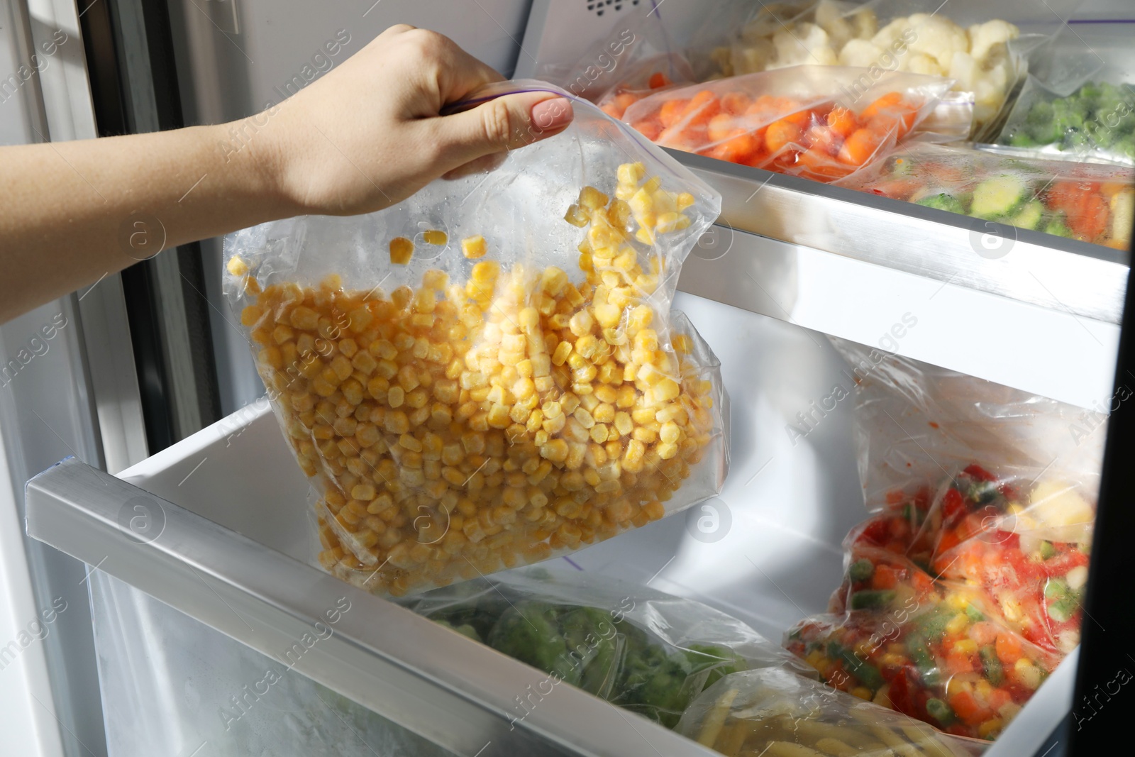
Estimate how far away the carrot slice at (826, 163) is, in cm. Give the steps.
Edge pixels: (799, 154), (845, 176)
True size ~ 4.5 cm
Size in pixels = sqrt((845 - 799)**2 + (176 - 154)**2) = 51 px
Focal length ~ 860 px
Distance from the camera = focal length * true size / size in pixels = 860 * 4.5 / 51 = 75.9 cm
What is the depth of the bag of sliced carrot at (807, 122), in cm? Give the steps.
Edge pixels: (626, 107), (914, 133)
True size ~ 27.2 cm
Size in pixels = sqrt((914 - 626)**2 + (133 - 107)**2) = 289 px
Distance from the camera = focal length * true size / size in pixels = 860 * 27.2 / 289 = 80.9 cm
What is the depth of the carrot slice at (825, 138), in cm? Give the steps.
Edge pixels: (807, 131), (841, 145)
True size ~ 3.4 cm
Size in pixels = sqrt((841 - 807)**2 + (145 - 131)**2) = 37 px
Distance from the camera = focal length * true size / size in pixels = 860 * 3.4 / 37 = 79.0 cm
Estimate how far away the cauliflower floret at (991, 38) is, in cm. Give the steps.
Edge pixels: (971, 55), (1014, 24)
True size ~ 5.7 cm
Size in pixels = sqrt((1014 - 971)**2 + (55 - 24)**2) = 53 px
Distance from the camera = focal length * true size / size in pixels = 860 * 5.7 / 53 = 92.5 cm
